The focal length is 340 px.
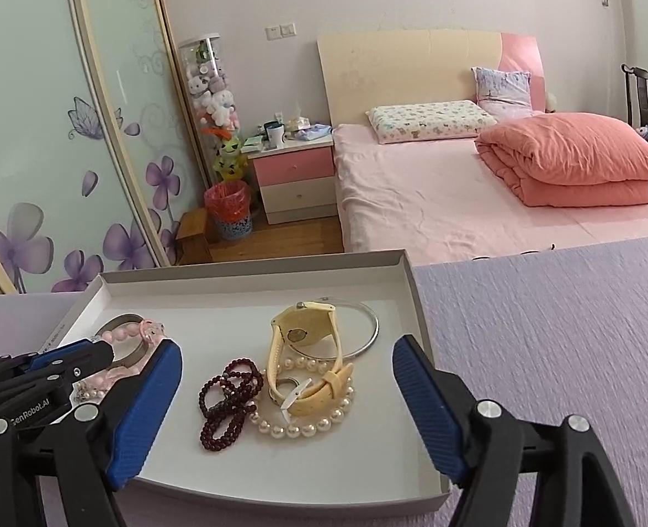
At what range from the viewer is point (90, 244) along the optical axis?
3.418ft

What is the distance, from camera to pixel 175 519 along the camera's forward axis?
0.476 feet

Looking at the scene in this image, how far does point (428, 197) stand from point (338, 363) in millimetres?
989

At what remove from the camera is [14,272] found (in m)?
0.665

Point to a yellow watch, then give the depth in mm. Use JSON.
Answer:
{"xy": [306, 336], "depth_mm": 249}

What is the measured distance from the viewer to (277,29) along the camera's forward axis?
1.654m

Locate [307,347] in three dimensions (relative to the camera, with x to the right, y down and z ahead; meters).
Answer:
(-0.012, 0.063, 0.253)

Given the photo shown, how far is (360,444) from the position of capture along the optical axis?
18.4cm

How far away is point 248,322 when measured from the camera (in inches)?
11.14

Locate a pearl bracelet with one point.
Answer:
[306, 427]

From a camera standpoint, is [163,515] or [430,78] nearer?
[163,515]

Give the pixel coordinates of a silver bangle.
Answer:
(369, 331)

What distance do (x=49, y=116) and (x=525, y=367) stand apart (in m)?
1.357

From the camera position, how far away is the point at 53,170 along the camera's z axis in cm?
84.5

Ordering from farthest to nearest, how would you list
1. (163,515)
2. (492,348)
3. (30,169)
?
(30,169) → (492,348) → (163,515)

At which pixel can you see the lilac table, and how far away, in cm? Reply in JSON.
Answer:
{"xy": [565, 336], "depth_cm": 21.9}

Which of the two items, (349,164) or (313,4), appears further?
(313,4)

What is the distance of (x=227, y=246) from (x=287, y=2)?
4.946ft

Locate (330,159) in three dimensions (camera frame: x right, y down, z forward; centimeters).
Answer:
(4.0, -55.7, 178.3)

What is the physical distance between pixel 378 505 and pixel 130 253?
1468 mm

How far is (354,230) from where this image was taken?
1046mm

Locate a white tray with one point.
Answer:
(421, 336)
